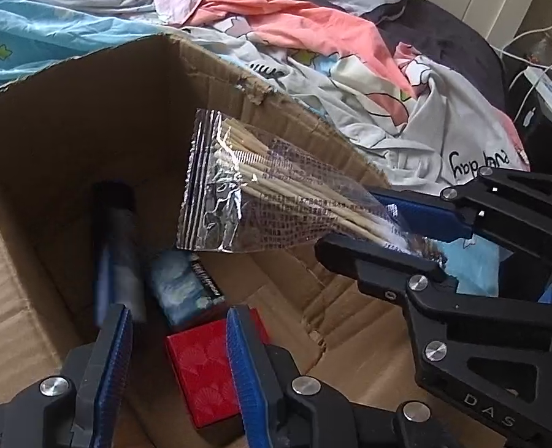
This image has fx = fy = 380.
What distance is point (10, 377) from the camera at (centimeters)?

10

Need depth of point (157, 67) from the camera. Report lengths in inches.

10

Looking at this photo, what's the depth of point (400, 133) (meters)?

0.46

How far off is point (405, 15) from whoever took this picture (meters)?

0.75

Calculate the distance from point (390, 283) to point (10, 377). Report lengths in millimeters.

142

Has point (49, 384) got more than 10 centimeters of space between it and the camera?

No

